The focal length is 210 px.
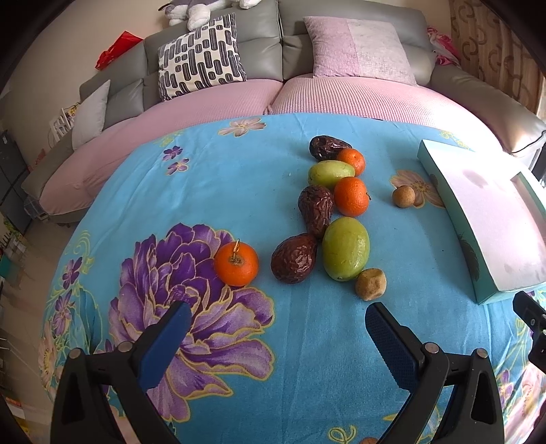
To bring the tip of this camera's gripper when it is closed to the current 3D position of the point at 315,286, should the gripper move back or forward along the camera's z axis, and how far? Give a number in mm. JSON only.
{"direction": "forward", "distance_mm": 32}

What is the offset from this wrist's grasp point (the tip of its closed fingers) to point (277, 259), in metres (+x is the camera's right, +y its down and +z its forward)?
(0.001, -0.021, 0.025)

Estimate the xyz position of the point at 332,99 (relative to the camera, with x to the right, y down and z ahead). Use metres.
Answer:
(0.135, -0.340, 0.409)

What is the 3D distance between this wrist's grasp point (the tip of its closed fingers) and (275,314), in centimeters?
3.1

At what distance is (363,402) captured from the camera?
10.3cm

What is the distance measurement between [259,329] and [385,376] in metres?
0.10

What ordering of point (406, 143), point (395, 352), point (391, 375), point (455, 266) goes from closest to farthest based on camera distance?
1. point (395, 352)
2. point (391, 375)
3. point (455, 266)
4. point (406, 143)

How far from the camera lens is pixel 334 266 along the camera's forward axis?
0.15m

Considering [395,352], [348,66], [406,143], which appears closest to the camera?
[395,352]

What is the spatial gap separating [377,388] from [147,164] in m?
0.45

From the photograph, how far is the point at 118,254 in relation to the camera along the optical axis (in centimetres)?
20.3

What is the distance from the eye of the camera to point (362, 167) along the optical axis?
0.23 metres

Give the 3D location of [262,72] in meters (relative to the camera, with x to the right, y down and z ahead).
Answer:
(-0.065, -0.747, 0.708)

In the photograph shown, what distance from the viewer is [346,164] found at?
210mm

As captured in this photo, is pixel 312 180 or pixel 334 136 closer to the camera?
pixel 312 180

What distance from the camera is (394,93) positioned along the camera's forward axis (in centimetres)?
41.1

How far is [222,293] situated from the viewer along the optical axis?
0.17 metres

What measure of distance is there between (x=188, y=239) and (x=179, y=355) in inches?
4.56

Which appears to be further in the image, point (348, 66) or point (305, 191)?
point (348, 66)

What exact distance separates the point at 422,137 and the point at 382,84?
35.8 cm

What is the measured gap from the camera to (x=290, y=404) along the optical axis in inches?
4.36

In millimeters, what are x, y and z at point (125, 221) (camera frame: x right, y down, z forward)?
(-210, -27, 235)

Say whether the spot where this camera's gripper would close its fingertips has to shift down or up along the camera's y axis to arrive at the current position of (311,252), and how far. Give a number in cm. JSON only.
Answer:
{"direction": "up", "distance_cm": 2.6}

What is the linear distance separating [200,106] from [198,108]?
16mm

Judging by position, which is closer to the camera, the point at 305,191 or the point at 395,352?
the point at 395,352

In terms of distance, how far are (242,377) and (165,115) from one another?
2.422ft

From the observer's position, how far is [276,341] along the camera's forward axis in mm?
140
